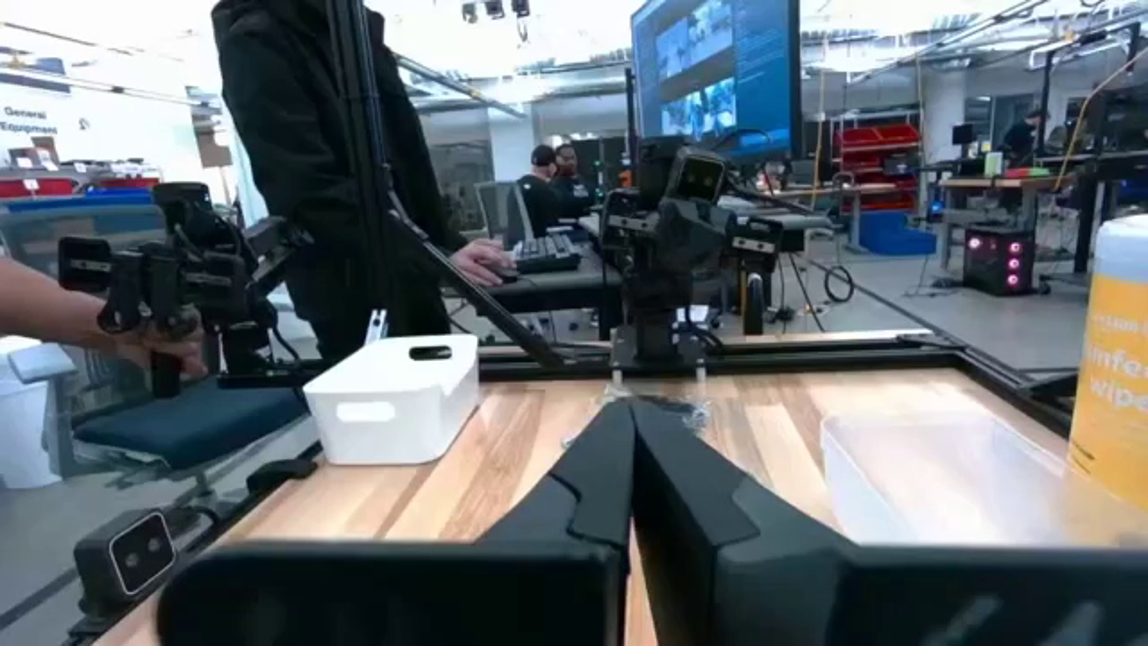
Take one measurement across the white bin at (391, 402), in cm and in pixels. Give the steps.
Physical span ≈ 19.0 cm
Edge pixels: (309, 404), (478, 397)
Span in the image = √((478 - 309)² + (404 - 397)²) = 169 px
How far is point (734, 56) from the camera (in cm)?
108.7
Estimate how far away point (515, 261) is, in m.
1.27
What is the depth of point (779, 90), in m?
1.00
